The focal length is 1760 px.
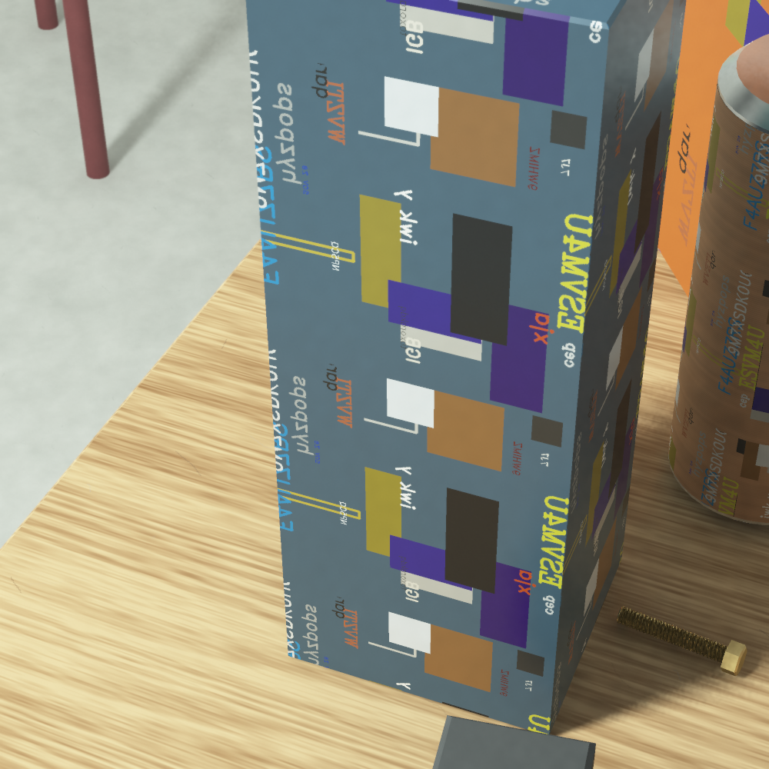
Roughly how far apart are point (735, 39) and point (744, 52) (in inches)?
2.88

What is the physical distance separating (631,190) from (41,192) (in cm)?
179.0

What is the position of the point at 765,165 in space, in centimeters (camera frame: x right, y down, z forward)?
(9.2, -5.3, 42.4)

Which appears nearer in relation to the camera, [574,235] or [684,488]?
[574,235]

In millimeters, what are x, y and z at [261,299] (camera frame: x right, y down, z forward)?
(-41, -28, 582)

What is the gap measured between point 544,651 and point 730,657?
0.06 m

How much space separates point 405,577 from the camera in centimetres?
42.6

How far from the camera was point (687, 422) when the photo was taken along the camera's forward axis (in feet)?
1.61

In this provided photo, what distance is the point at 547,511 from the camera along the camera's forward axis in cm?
39.4

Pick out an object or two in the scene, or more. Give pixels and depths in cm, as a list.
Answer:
- bolt (687, 640): 46.1 cm

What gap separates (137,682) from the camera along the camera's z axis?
45.8cm

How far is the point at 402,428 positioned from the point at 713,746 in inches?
4.80

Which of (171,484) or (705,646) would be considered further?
(171,484)

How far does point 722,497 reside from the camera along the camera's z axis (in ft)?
1.62

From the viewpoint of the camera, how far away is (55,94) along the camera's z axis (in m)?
2.26

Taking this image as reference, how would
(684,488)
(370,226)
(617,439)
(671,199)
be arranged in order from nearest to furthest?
(370,226) → (617,439) → (684,488) → (671,199)

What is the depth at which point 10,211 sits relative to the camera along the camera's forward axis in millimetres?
2062

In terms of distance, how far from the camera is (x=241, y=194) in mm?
2085
